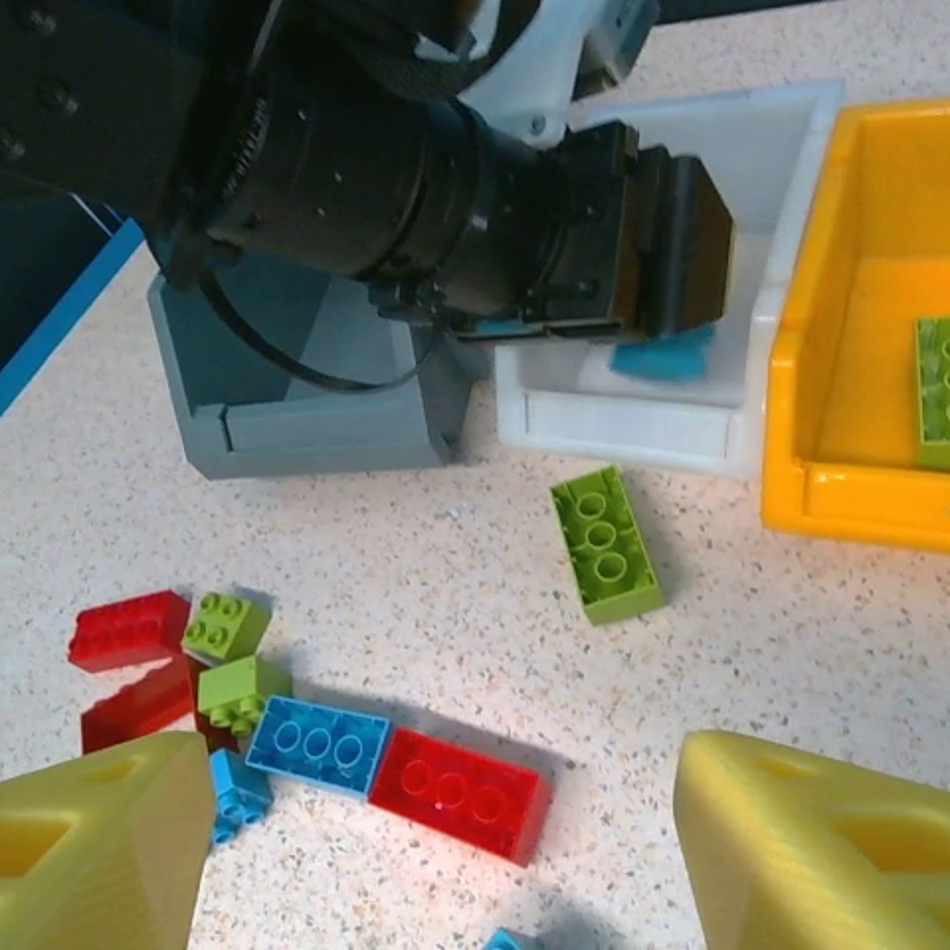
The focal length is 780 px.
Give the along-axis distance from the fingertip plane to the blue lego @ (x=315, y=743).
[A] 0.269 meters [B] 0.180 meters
B
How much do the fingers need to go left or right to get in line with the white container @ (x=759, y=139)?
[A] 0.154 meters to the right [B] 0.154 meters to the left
A
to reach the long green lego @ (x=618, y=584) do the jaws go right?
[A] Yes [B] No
A
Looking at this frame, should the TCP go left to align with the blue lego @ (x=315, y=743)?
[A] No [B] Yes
B
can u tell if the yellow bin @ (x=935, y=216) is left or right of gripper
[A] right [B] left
A
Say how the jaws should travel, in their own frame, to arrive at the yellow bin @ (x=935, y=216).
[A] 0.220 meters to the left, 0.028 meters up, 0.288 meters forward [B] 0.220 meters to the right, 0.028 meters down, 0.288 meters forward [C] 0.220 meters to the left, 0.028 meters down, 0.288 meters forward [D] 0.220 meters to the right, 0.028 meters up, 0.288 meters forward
D
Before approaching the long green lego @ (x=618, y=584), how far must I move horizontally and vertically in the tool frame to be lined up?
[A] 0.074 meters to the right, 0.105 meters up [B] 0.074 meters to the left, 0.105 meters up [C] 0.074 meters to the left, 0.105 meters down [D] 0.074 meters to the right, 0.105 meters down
D
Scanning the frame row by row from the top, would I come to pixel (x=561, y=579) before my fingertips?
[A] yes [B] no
A
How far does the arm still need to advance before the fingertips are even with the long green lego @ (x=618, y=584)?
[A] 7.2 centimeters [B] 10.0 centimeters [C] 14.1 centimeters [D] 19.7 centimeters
D
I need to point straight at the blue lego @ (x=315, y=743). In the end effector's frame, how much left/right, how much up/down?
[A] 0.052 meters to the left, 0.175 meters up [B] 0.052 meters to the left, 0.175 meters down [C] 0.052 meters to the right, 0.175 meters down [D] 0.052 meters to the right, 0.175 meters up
B
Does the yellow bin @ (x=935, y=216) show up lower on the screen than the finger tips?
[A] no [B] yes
A
